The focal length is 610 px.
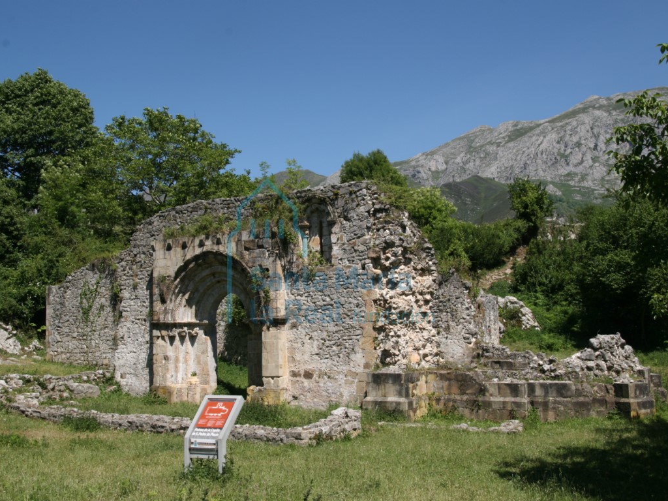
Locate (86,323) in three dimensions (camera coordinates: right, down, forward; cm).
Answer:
(-763, 224, 1871)

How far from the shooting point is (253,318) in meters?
14.5

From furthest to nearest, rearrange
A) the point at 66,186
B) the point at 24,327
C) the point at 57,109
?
1. the point at 57,109
2. the point at 66,186
3. the point at 24,327

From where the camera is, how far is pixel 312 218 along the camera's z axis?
1447 centimetres

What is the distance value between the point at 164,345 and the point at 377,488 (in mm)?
10414

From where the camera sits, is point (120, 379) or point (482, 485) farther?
point (120, 379)

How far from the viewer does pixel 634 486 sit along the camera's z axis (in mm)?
7230

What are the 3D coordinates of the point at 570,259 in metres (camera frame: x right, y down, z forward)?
(12.03, 0.48, 31.00)

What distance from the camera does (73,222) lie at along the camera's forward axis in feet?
90.0

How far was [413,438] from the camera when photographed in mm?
10124

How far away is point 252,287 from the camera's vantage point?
14498 mm

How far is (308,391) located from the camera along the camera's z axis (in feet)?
45.4

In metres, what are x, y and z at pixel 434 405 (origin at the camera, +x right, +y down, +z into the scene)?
(2.03, 3.15, 12.37)

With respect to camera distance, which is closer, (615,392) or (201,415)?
(201,415)

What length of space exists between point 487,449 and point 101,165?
2325cm

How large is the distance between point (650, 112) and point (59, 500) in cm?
847

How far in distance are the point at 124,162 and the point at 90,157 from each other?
7.17ft

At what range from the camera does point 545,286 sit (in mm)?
30103

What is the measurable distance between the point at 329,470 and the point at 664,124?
20.8 feet

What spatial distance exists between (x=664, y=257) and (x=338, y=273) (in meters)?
7.12

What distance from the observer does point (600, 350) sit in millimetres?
12741

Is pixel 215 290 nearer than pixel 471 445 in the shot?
No

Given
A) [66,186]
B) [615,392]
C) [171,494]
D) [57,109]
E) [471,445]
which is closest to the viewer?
[171,494]
